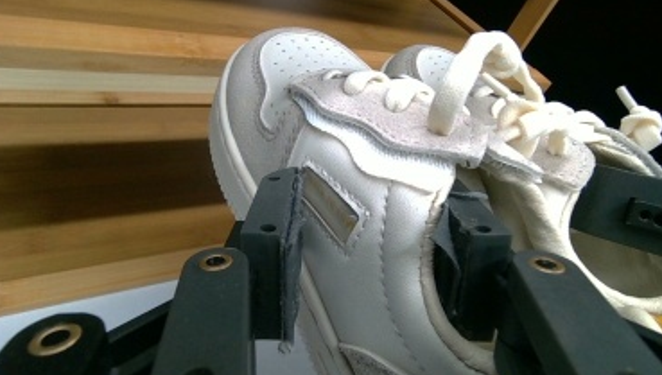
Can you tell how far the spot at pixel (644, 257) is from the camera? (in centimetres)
13.1 centimetres.
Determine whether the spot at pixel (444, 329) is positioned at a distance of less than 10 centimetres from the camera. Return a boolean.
True
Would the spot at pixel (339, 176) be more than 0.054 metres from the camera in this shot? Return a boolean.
True
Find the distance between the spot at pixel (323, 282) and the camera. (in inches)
3.7 inches.
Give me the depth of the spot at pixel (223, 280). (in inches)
2.5 inches.
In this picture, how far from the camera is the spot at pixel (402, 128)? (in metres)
0.094 metres.
